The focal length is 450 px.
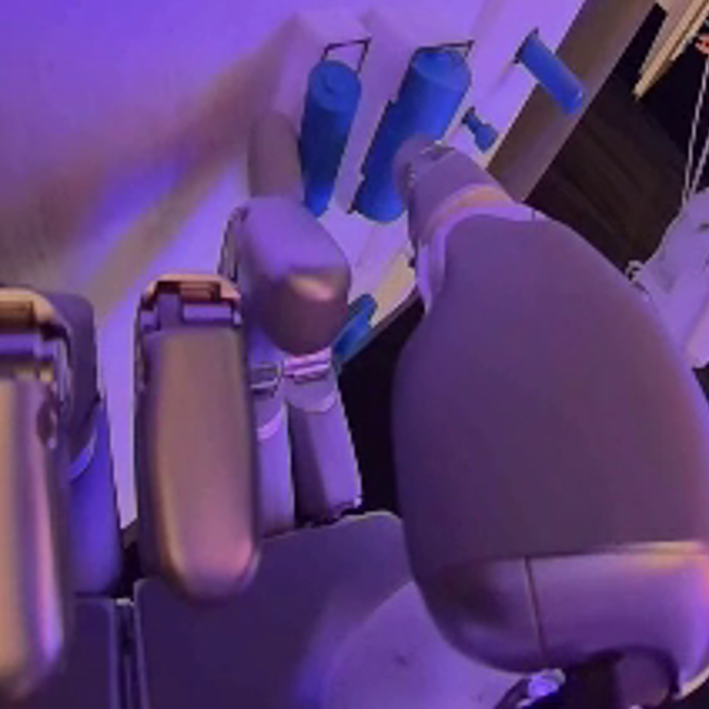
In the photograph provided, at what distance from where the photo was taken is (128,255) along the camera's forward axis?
129 mm

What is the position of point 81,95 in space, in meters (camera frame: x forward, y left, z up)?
(0.081, 0.061, 0.043)

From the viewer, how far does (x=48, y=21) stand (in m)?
0.064

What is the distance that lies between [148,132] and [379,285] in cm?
28.9

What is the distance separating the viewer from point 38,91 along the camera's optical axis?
0.072m

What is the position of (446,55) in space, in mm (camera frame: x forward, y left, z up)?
(138, -32, 82)

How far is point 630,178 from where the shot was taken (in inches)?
62.66

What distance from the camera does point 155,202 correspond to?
12.2 centimetres

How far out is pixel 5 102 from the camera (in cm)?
6.8

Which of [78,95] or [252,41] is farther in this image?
[252,41]

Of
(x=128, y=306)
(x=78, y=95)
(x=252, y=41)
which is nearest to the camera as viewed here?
(x=78, y=95)

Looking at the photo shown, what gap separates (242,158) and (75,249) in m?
0.058

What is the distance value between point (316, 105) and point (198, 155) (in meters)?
0.038

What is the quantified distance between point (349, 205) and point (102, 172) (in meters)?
0.101

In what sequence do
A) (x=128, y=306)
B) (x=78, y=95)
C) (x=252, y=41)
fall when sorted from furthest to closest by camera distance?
(x=128, y=306) > (x=252, y=41) > (x=78, y=95)

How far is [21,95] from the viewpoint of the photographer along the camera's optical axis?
7.0 centimetres

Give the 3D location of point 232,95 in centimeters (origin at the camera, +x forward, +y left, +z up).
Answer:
(11.4, 3.5, 5.8)

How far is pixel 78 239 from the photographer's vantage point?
108 mm

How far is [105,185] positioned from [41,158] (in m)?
0.021

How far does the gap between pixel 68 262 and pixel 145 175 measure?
0.030m

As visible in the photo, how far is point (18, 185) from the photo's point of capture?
0.083m

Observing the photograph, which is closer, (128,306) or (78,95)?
(78,95)
